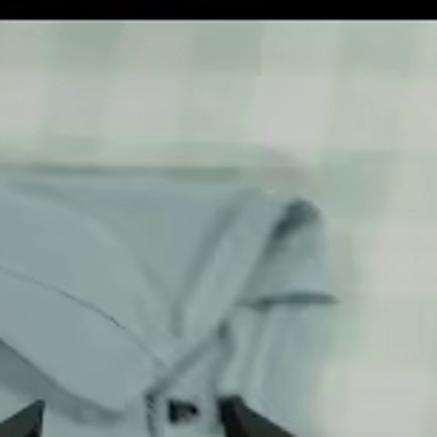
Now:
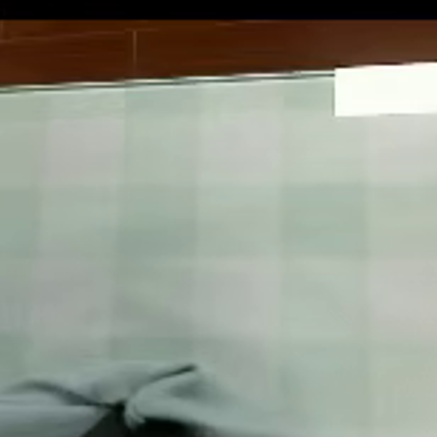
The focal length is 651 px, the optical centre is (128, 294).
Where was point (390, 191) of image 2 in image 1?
out of view
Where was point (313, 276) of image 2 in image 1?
[346, 91]
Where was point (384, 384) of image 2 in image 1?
[396, 186]
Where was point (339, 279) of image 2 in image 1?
[369, 94]
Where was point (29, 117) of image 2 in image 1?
out of view
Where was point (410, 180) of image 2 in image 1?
out of view
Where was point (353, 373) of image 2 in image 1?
[370, 176]
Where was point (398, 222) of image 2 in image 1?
out of view
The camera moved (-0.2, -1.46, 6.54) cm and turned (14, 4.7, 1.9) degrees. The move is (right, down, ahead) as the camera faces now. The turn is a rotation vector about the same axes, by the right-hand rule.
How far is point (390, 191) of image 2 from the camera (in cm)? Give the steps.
Same point in image 1: out of view, so can't triangulate
Depth by eye ~ 30.2 cm
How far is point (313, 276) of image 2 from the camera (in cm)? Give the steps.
Same point in image 1: (346, 91)
Lens distortion: small
With the camera's turn undone = (346, 91) rotated by (-14, -4.7, -1.9) degrees = (276, 253)
Shift in x = 276 - 313 = -37 px
Pixels from centre = 276 - 128 = 148 px
Depth = (focal length * move right - pixels from centre * move ahead) / shift = (651 * (-0.2) - 148 * 6.54) / (-37) = (-130.2 - 967.92) / (-37) = -1098.12 / (-37) = 29.7 cm
